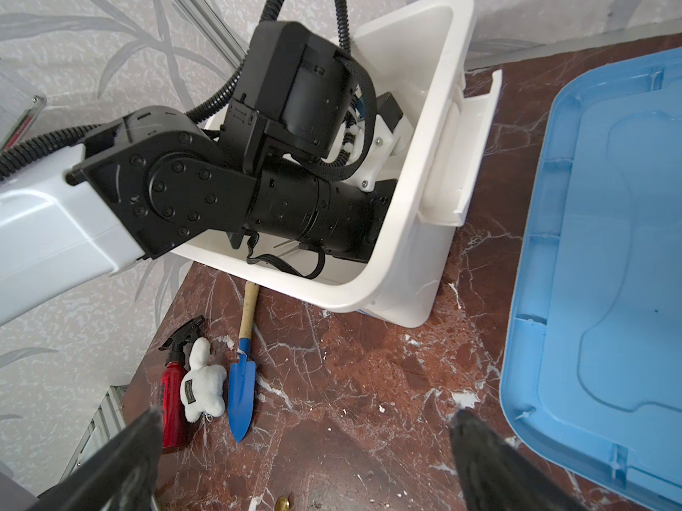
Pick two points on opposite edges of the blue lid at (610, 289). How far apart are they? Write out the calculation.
Actual size ≈ 33.5 cm
Opposite edges: (610, 64), (610, 490)
Size in the image = 490 − 64 = 426 px
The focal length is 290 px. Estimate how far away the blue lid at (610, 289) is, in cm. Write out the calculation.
Depth = focal length × actual size ÷ size in the image = 290 × 33.5 ÷ 426 = 22.8 cm
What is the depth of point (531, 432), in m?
0.221
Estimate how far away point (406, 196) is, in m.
0.167
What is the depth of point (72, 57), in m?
0.477
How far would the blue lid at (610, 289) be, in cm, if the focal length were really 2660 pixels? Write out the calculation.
Depth = focal length × actual size ÷ size in the image = 2660 × 33.5 ÷ 426 = 209.2 cm
